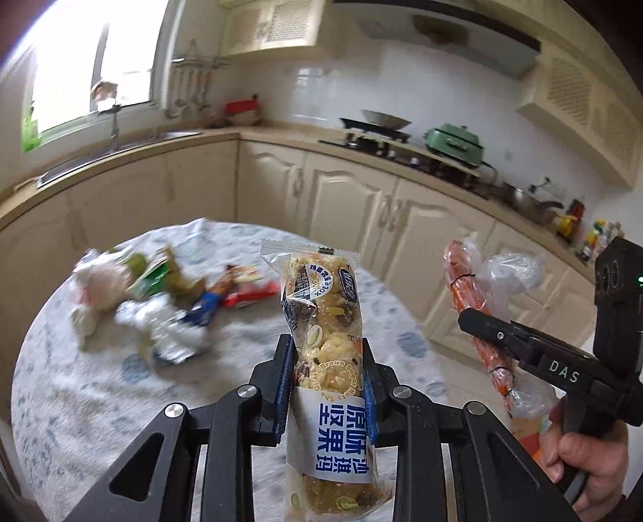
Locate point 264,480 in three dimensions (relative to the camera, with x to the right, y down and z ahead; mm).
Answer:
(-49, 169, 168)

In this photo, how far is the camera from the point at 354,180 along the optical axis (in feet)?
3.15

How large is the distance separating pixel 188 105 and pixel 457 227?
1613mm

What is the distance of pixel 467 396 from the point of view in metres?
1.00

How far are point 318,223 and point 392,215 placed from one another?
346 millimetres

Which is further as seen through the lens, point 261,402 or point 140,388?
point 140,388

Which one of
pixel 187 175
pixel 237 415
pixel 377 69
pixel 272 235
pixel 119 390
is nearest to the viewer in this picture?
pixel 237 415

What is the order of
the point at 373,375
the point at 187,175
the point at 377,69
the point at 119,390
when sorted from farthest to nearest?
the point at 377,69 → the point at 187,175 → the point at 119,390 → the point at 373,375

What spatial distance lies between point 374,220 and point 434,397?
0.86 meters

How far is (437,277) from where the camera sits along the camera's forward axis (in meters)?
1.02

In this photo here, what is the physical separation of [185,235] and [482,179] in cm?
124.1

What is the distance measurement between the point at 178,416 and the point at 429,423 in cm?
8.1

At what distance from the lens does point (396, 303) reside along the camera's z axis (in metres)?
0.38

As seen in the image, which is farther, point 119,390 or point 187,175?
point 187,175

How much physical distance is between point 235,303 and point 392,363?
209 mm

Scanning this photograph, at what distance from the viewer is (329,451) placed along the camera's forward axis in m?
0.08

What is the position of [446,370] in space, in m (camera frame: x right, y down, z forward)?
(0.626, 0.430, 1.122)

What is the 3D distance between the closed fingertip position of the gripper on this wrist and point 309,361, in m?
0.03

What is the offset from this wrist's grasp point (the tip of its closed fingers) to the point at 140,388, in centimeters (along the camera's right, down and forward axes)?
(-19.2, 7.6, 7.4)

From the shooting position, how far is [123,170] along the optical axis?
603mm

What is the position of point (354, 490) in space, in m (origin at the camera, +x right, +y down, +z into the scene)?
(0.013, 0.080, 0.075)

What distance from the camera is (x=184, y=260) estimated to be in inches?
14.94

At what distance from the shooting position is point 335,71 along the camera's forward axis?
1.14 metres

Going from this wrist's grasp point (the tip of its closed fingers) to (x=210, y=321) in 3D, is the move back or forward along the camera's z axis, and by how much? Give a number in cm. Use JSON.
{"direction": "forward", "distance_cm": 16.6}

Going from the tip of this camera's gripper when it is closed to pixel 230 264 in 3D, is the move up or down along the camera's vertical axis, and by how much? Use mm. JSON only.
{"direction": "up", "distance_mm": 66}

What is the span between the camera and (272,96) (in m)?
1.39
